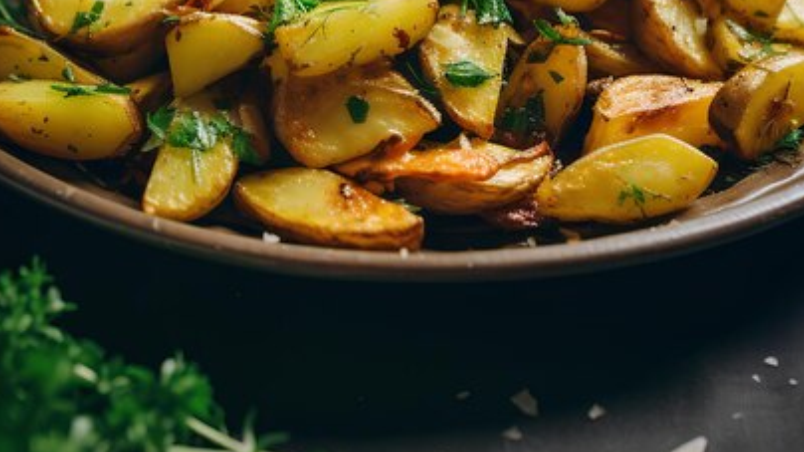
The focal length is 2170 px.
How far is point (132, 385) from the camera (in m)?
0.567
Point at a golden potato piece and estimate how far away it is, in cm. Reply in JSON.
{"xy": [325, 210], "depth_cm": 61.9}
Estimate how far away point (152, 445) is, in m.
0.552
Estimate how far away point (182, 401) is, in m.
0.558
